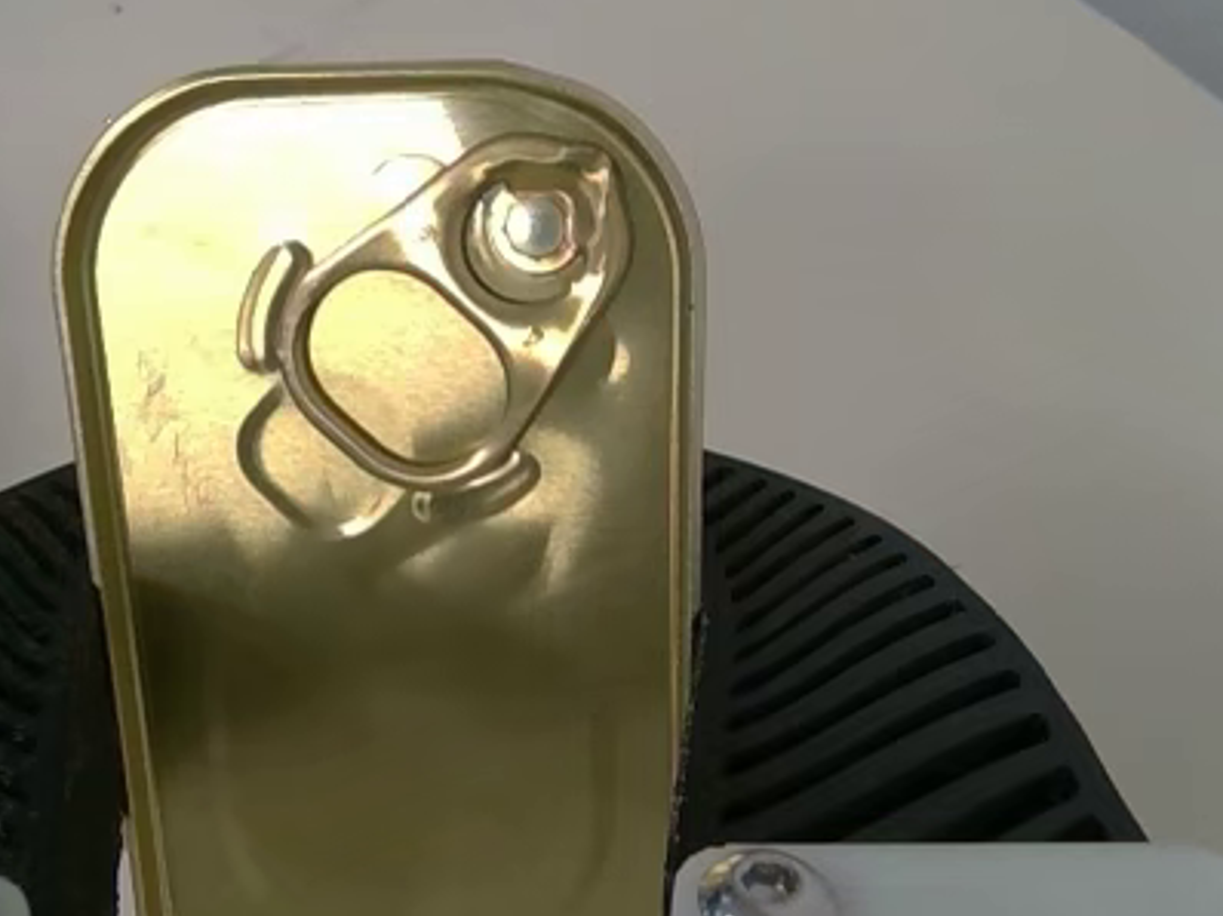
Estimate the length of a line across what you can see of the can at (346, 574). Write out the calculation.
Physical span ≈ 4.9 cm
Edges: (96, 574), (696, 574)
Apparent span = 696 − 96 = 600 px
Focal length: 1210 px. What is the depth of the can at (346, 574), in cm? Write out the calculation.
Depth = focal length × physical span ÷ apparent span = 1210 × 4.9 ÷ 600 = 9.9 cm
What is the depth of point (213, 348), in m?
0.096
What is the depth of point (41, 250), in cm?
33.7
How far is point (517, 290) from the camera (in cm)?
9.4
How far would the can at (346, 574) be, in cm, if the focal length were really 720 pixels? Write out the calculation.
Depth = focal length × physical span ÷ apparent span = 720 × 4.9 ÷ 600 = 5.9 cm
